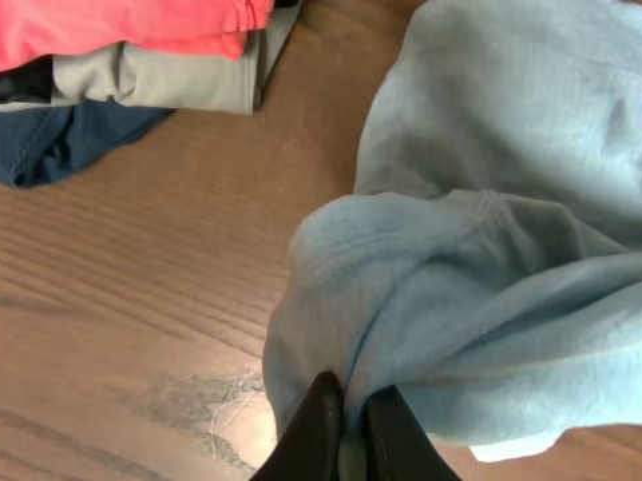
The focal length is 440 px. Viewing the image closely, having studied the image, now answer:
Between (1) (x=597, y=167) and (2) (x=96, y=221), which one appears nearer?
(1) (x=597, y=167)

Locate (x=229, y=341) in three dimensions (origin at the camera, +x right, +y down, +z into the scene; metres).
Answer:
(-0.050, 0.055, 0.242)

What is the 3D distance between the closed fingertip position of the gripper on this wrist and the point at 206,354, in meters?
0.165

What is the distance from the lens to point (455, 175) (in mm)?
219

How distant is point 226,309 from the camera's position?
24.3 centimetres

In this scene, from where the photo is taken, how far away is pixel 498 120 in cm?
21.8

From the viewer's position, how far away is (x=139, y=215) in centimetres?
25.0

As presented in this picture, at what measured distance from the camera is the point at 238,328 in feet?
0.792

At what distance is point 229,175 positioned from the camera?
0.247 m

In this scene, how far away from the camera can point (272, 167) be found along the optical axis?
245mm

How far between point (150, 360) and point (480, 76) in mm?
233

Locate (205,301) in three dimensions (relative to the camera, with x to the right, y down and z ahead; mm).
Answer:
(-63, 33, 244)

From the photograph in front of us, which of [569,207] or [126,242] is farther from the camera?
[126,242]

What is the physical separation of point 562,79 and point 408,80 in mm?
81

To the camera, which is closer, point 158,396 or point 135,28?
point 135,28

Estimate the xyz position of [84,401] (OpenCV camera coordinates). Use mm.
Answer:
(-129, 88, 246)

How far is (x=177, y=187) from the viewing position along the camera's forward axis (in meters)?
0.249

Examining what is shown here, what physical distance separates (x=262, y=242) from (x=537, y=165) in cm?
15.2

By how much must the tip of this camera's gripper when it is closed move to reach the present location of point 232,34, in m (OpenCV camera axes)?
(-0.044, -0.123, 0.095)

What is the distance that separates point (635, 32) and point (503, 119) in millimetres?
92

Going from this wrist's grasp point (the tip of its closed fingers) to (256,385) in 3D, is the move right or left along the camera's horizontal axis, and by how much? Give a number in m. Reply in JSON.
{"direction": "left", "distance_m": 0.041}

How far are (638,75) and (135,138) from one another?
274 millimetres

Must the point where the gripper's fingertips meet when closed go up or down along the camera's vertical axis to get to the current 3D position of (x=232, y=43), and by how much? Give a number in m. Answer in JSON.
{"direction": "up", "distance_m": 0.120}

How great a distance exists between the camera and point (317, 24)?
0.814 ft

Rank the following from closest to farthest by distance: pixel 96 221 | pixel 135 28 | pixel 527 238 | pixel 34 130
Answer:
pixel 135 28 < pixel 527 238 < pixel 34 130 < pixel 96 221

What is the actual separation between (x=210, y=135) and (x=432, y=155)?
12.4 cm

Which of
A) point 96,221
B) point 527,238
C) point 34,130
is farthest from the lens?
point 96,221
